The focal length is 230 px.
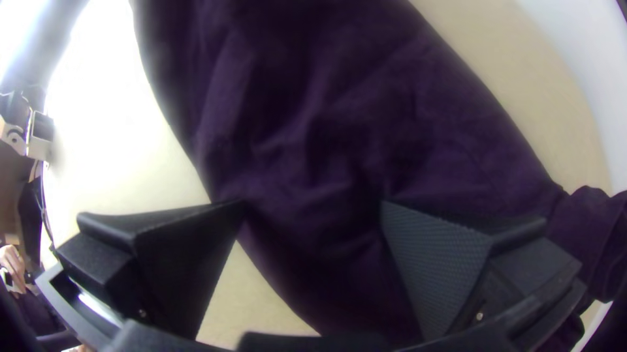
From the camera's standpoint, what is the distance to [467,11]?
0.391 ft

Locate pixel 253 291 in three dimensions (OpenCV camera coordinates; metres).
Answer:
(-0.035, 0.082, 0.107)

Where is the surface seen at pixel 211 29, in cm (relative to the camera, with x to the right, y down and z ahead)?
(-6.4, -7.6, 11.5)

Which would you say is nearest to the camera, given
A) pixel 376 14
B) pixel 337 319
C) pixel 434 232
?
pixel 434 232

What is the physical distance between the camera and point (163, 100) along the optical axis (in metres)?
0.119

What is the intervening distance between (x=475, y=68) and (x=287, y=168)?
13.5 centimetres

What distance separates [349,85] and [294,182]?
0.054m

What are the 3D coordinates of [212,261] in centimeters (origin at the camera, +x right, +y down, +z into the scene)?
(-3.9, 4.3, 7.2)

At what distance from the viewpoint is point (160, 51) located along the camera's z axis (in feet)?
0.392

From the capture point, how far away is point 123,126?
0.451 feet

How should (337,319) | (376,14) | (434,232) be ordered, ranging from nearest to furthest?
(434,232) → (337,319) → (376,14)

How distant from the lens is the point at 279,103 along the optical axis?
0.355 feet

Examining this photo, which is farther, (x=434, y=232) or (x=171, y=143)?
(x=171, y=143)

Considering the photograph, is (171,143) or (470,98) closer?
(470,98)

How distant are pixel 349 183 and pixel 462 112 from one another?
0.233ft

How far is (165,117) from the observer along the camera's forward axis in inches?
4.89

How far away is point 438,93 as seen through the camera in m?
0.100

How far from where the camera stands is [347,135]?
102 mm

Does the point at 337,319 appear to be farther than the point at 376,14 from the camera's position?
No

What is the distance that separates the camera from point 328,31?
0.371 ft

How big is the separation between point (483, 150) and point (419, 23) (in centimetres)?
8.3

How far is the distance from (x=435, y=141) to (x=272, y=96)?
0.277 feet

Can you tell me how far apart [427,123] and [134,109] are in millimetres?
208
